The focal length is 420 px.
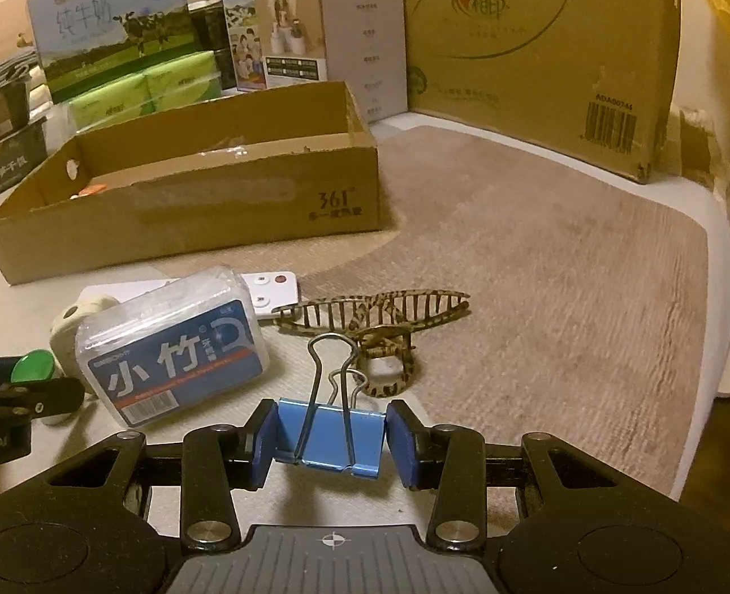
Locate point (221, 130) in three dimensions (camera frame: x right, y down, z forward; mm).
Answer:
(-156, -186, 425)

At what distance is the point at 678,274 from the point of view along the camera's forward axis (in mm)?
248

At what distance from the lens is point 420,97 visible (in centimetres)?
49.9

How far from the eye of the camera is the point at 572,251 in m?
0.274

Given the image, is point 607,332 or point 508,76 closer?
point 607,332

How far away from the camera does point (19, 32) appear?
35.93 inches

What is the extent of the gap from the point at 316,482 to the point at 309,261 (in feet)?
0.498

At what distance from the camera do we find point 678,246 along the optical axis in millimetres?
274

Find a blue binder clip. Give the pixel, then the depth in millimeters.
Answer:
[331,440], 123 millimeters

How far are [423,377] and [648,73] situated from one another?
1.171ft

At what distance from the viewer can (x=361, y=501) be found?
156 millimetres

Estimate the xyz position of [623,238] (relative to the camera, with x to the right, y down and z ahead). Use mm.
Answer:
(203, -47, 285)

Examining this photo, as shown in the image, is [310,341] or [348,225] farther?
[348,225]

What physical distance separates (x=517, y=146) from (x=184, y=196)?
0.343 m

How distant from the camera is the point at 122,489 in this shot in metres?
0.061

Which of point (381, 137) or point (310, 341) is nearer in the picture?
point (310, 341)

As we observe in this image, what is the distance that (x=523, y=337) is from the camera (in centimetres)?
21.8

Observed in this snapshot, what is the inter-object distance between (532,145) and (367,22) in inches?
9.04
